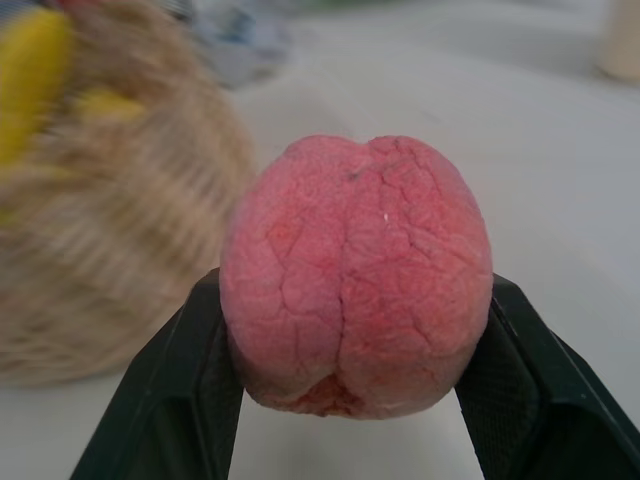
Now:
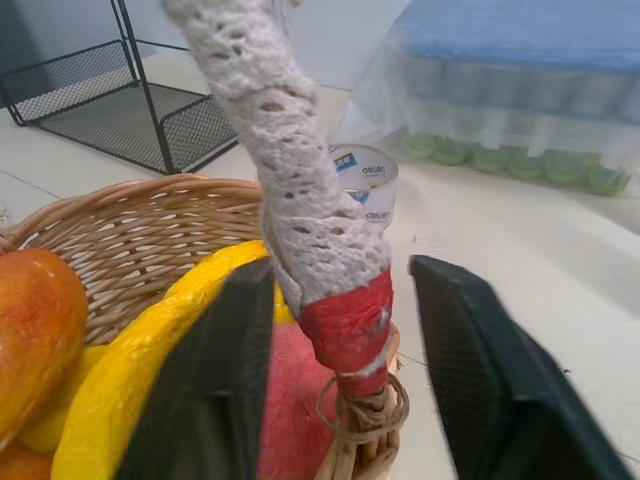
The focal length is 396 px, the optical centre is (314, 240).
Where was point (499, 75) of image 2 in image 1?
out of view
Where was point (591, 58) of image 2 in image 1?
out of view
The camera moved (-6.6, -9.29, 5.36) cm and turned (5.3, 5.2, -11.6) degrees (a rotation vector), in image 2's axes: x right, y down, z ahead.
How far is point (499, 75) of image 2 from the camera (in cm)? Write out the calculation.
In image 1: out of view, so can't triangulate
Depth by eye ≈ 34.3 cm
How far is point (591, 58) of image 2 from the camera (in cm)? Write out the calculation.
In image 1: out of view, so can't triangulate
Depth by eye ≈ 31.4 cm
